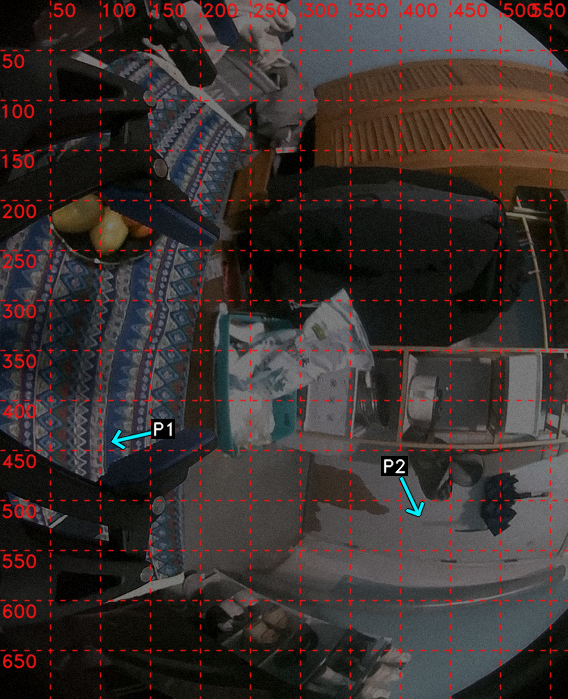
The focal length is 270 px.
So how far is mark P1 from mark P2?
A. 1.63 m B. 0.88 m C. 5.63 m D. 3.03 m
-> A
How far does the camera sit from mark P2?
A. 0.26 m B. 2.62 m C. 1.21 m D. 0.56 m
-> C
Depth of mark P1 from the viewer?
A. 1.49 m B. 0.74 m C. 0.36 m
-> C
